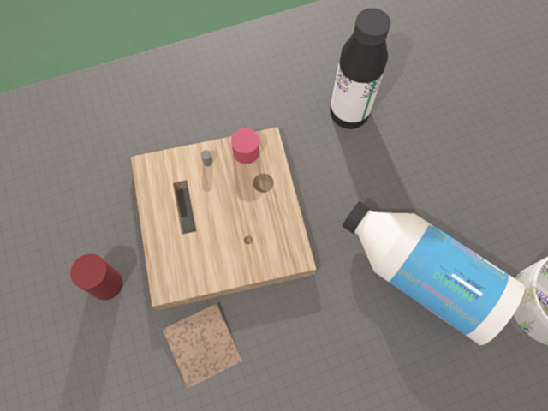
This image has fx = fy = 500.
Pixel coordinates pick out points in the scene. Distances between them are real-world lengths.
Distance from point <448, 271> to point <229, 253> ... 20 cm
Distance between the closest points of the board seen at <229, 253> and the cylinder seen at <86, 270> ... 3 cm
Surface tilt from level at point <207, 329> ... 9 degrees
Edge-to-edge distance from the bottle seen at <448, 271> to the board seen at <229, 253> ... 3 cm
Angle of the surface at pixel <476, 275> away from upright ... 82 degrees
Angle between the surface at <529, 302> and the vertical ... 0 degrees
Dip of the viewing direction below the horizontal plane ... 68 degrees
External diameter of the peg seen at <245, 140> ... 3 cm
